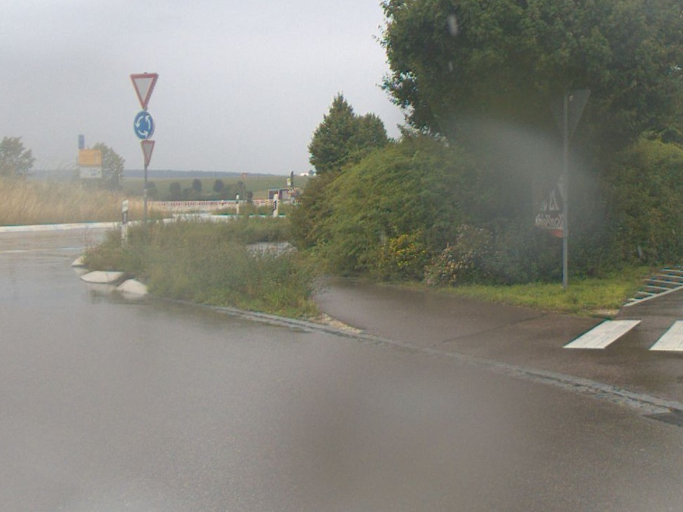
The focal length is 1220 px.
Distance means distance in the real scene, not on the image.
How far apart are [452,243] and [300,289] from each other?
3.79 metres

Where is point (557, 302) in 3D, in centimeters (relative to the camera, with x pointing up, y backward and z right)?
(-57, -1577, 279)

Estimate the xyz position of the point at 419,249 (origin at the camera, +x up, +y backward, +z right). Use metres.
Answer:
(0.11, -20.75, 1.33)

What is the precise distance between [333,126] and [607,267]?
57.1 meters

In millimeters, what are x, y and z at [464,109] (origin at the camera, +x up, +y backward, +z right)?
(2109, -18327, 1854)

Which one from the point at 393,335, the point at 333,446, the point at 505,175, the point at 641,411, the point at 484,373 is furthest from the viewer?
the point at 505,175

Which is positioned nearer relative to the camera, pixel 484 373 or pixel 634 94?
pixel 484 373

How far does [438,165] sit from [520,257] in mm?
4406

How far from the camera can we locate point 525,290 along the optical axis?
17.2m

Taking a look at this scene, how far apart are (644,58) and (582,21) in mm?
1002

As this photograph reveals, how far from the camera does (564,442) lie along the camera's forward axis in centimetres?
744

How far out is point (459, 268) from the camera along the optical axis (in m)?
19.2

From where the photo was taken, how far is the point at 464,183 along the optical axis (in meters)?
22.2

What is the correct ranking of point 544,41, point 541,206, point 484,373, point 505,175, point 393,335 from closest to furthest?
point 484,373
point 393,335
point 544,41
point 541,206
point 505,175

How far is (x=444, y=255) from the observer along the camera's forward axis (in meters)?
20.3

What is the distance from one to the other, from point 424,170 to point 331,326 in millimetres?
8466

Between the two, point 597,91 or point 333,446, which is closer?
point 333,446

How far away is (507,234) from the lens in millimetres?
19162

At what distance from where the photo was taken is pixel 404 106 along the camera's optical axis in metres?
25.4

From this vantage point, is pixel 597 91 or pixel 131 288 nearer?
pixel 597 91

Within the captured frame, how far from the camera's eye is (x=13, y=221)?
39.5m

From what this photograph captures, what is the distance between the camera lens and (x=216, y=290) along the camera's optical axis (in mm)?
17713

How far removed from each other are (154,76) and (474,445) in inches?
771
